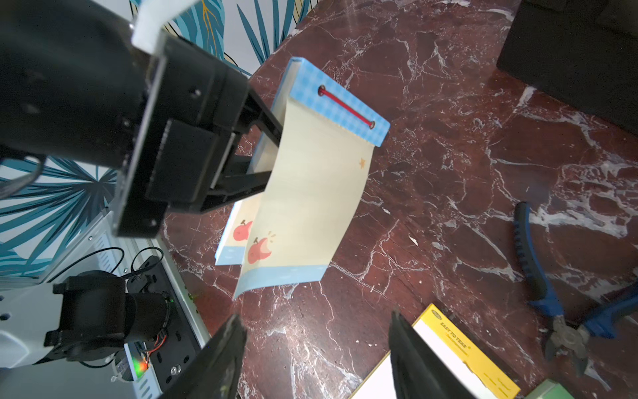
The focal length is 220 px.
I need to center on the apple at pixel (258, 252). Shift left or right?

Left.

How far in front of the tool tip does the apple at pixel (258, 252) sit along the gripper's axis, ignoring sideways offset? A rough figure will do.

7 cm.

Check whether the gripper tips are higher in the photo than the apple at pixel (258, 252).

No.

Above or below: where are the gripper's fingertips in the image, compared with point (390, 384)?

Above.

